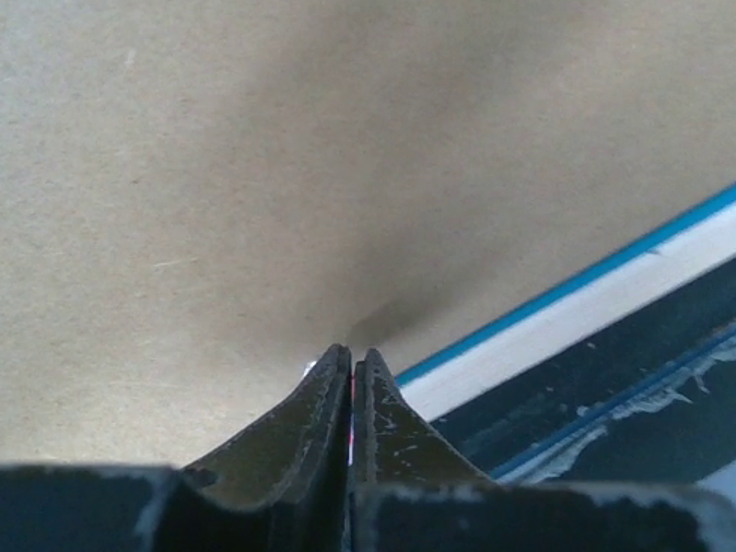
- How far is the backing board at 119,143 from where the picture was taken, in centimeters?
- 14.3 centimeters from the camera.
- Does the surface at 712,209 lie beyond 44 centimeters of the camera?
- no
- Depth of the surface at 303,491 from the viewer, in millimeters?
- Roughly 71 millimeters.
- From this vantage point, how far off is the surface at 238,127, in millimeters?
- The camera is 146 millimeters from the surface at 238,127.
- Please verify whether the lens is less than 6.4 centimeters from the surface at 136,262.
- no
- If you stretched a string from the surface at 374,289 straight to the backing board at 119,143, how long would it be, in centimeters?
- I'd say 7.1 centimeters.
